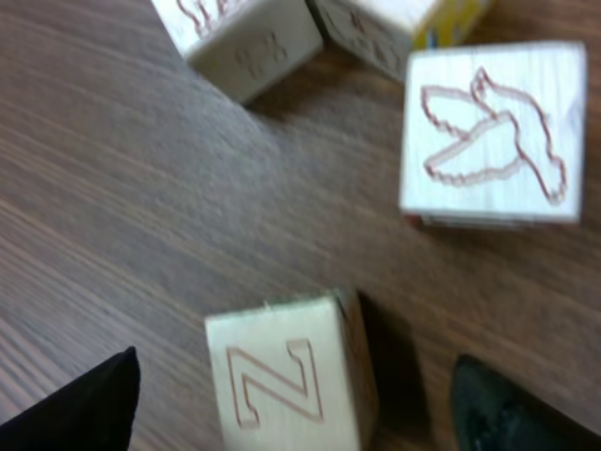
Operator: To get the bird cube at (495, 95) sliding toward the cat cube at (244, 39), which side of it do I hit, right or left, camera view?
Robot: right
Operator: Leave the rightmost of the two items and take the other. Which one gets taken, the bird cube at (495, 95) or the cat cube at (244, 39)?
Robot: the cat cube
